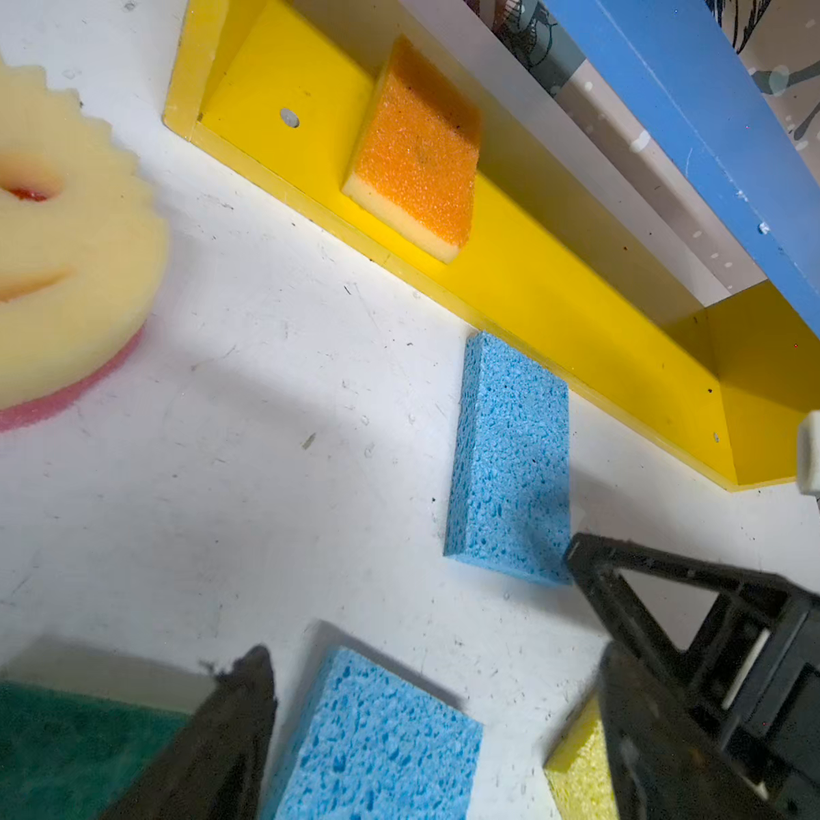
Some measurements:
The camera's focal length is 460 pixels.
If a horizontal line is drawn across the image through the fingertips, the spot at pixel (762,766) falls below it.
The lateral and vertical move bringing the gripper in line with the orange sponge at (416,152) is 6 millimetres to the left and 88 millimetres up.
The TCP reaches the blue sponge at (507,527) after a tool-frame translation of 39 millimetres to the right, 69 millimetres down and 118 millimetres forward.
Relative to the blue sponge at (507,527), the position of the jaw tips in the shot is lower.
